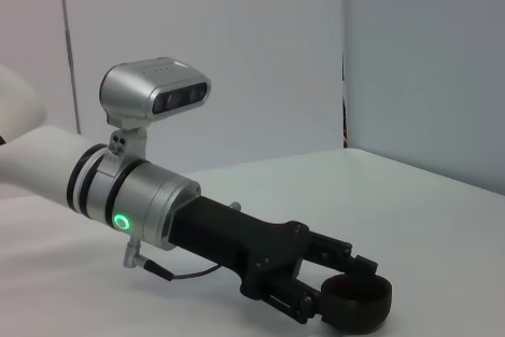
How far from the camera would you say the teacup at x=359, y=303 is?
The depth of the teacup at x=359, y=303 is 0.445 metres.
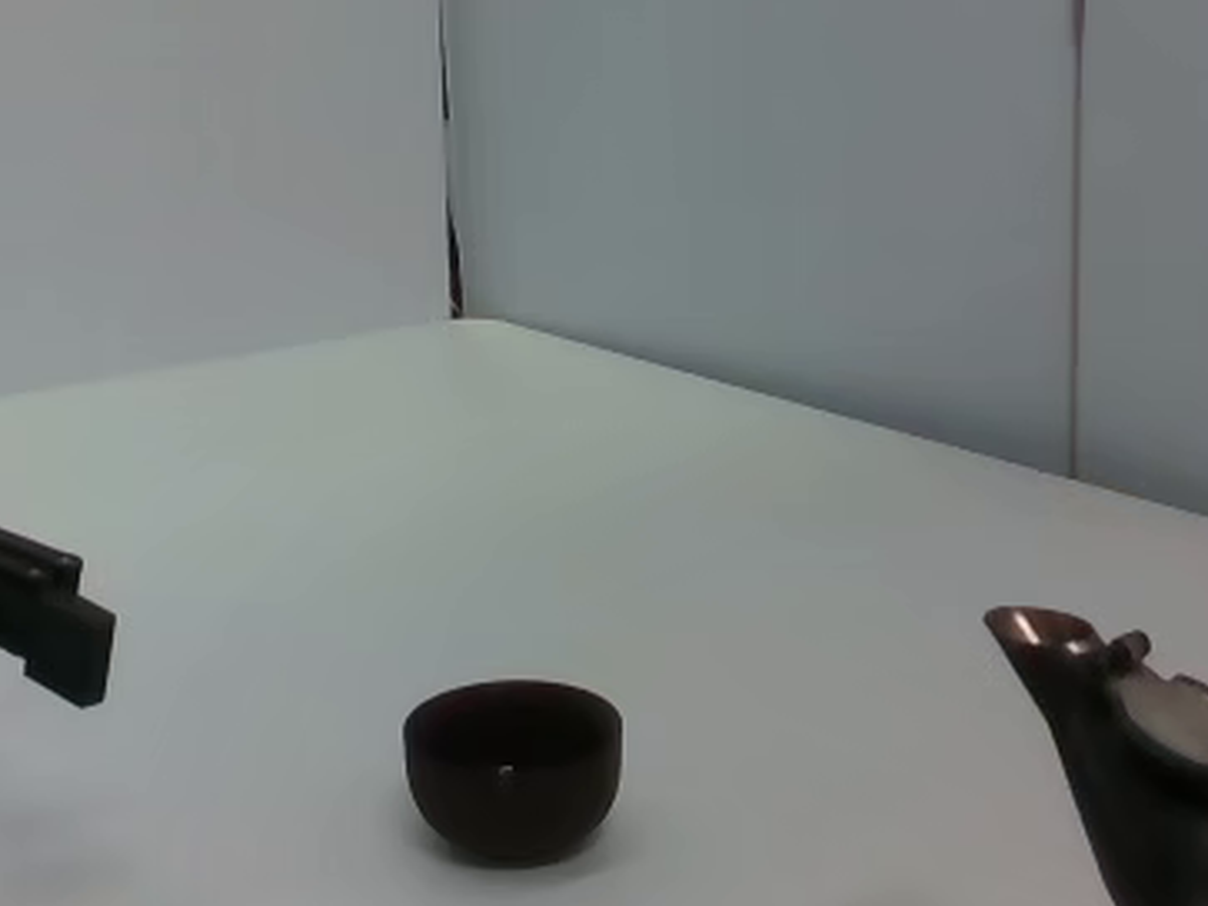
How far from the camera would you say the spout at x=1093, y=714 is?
The depth of the spout at x=1093, y=714 is 0.324 metres.
